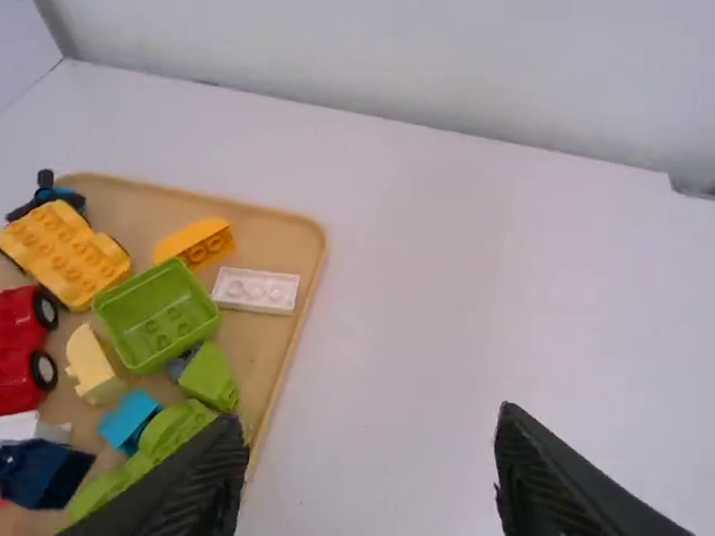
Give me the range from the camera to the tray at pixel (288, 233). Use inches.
15.2 in
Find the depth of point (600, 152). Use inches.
19.3 in
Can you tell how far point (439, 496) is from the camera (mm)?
274 mm
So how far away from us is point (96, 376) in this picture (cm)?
27.2 cm
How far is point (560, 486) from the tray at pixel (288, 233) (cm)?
34.2 cm
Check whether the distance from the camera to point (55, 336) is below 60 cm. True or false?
true
